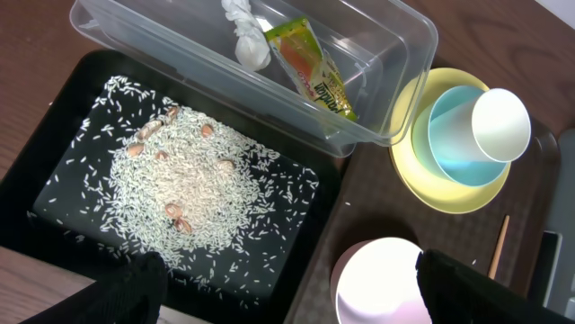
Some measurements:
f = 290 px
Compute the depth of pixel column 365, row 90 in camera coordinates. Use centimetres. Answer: 35.8
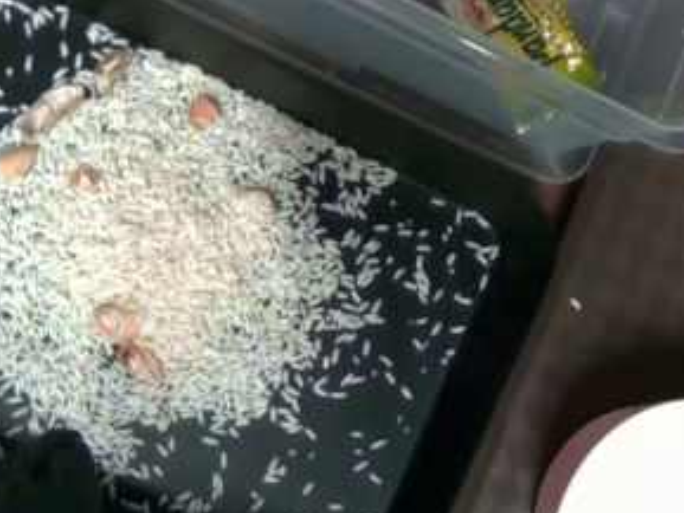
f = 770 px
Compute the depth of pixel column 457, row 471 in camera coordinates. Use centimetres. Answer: 31.1
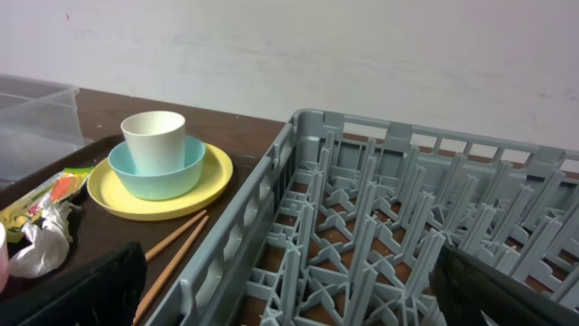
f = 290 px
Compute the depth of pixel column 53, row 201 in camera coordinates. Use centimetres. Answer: 34.4
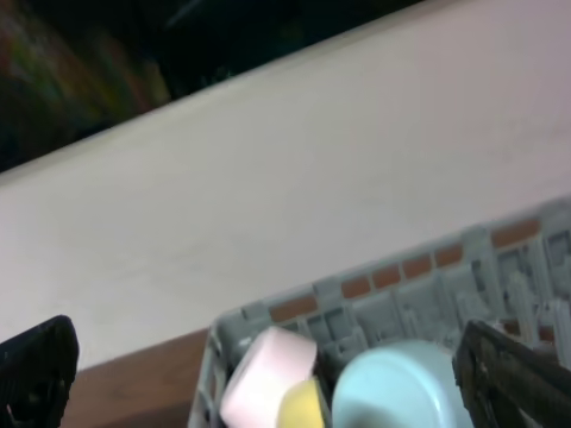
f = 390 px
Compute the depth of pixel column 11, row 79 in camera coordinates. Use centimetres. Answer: 61.2
